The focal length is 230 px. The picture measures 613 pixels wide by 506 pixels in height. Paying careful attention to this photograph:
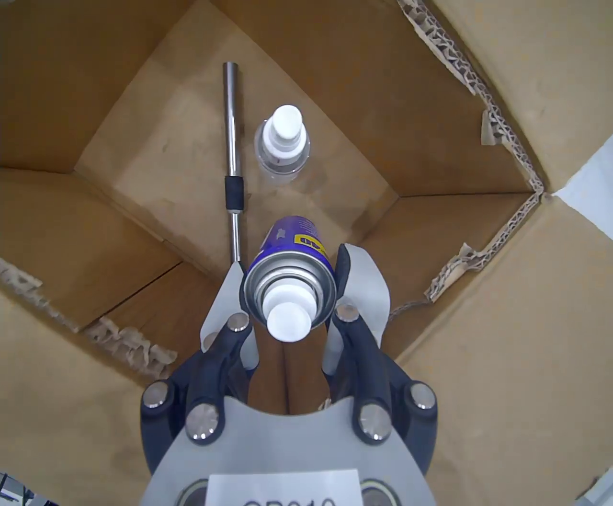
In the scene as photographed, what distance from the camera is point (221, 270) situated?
26.7 cm

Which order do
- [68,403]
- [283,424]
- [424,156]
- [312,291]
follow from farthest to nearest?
[424,156]
[68,403]
[312,291]
[283,424]

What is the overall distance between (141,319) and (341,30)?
22.2 centimetres

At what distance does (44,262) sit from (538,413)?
309 mm

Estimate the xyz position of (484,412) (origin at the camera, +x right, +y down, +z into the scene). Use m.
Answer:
(0.113, 0.094, 0.133)

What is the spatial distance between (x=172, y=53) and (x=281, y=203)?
0.182m

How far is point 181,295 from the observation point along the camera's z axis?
212mm

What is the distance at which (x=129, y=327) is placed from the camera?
144 millimetres

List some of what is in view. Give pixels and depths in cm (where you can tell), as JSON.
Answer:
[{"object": "purple spray can", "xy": [287, 287], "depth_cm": 8.6}, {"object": "white-capped clear bottle", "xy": [283, 143]}]

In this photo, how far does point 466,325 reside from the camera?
138mm

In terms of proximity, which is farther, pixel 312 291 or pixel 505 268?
pixel 505 268

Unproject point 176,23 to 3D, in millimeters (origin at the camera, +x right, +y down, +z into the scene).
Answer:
(-116, -222, 195)

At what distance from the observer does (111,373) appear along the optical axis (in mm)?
119

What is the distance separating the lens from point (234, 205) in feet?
0.778

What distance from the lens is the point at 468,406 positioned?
5.34 inches

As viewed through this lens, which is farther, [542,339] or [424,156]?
[424,156]

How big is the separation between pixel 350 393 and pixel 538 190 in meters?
0.153

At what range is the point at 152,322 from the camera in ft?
0.537
